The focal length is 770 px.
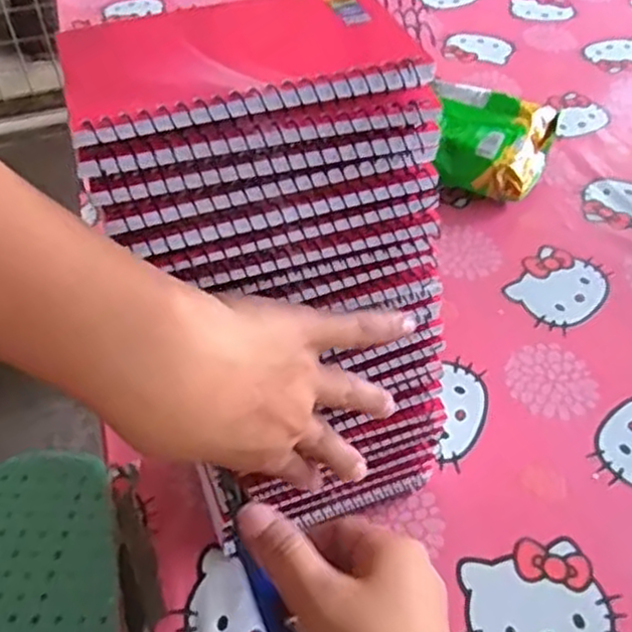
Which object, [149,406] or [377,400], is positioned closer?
[149,406]

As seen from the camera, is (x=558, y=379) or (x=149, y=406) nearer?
(x=149, y=406)

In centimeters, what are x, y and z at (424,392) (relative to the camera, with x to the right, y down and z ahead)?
(6.0, 4.2, 42.0)

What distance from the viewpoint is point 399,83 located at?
0.919 feet

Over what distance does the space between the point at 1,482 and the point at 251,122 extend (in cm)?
67.2

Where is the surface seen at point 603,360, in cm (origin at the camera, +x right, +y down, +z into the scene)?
(20.8, 3.2, 54.5)

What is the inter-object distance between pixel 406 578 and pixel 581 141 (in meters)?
0.56

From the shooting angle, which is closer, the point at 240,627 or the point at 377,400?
the point at 377,400

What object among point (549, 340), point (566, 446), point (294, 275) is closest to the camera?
point (294, 275)

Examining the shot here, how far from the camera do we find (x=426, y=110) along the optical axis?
0.28 metres

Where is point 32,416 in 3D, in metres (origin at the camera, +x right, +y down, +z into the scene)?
(-0.597, 0.211, 1.667)

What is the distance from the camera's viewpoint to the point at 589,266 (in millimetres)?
615

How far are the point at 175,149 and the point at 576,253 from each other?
1.460 feet

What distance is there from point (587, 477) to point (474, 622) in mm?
123

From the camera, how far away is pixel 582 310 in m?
0.58

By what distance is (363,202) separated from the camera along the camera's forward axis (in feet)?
1.01

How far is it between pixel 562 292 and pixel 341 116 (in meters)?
0.37

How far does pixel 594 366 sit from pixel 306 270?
0.30 m

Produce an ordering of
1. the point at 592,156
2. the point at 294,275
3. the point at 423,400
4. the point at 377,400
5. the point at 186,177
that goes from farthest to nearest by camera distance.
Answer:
the point at 592,156 > the point at 423,400 > the point at 377,400 > the point at 294,275 > the point at 186,177

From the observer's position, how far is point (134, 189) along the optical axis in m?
0.28

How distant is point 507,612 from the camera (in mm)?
422

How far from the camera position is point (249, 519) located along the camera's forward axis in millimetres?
345

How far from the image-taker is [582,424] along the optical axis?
50.7 cm
